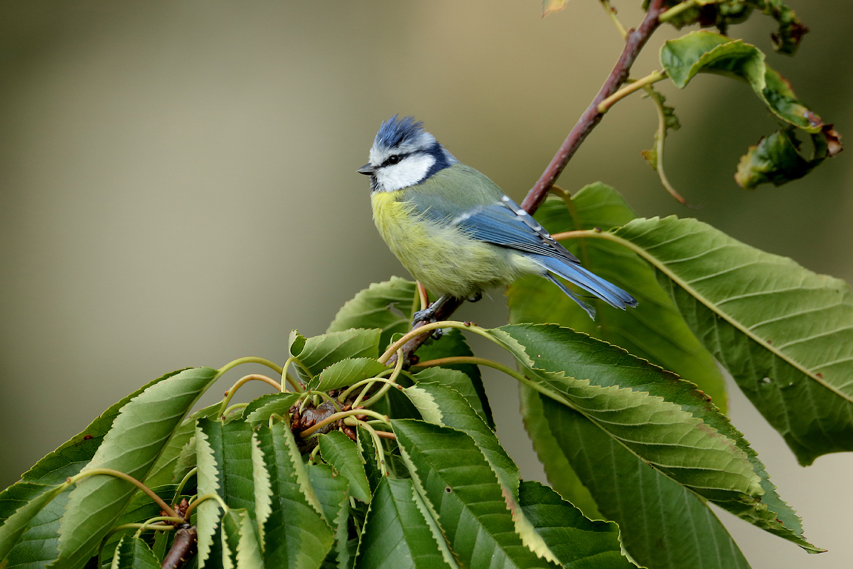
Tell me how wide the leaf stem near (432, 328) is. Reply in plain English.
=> About 0.1 inches across.
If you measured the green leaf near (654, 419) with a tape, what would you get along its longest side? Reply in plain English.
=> My estimate is 5.1 inches.
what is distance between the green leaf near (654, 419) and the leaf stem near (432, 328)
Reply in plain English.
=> 3.3 inches
